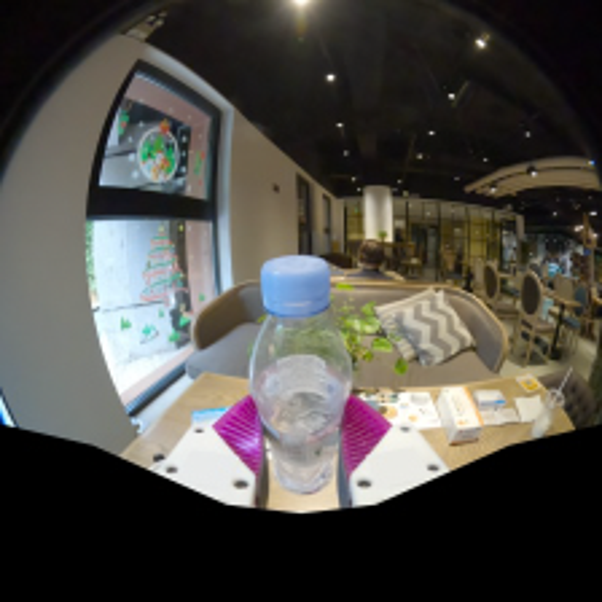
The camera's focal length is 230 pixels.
From the camera's point of view, is the desk at <189, 409> more than 300 mm away?
Answer: yes
What's the camera depth reading for the spot at <356, 116> (millimetres)?
Answer: 2397 mm
Let me know the depth of the spot at <477, 334>. Report lengths in millimetres.
Answer: 1095 mm
distance from camera to the spot at <294, 189> (millimetres)?
Answer: 3388 mm
how far away is the spot at <186, 154> from the camera in this shot
Report lengths in millimetres.
Answer: 1234 mm
What's the extra depth of the spot at <452, 243> beyond the spot at <106, 350> (millimetres)?
Answer: 4531 mm
Say the depth of the spot at <463, 434>. Report lengths in millimetres.
Answer: 330 mm
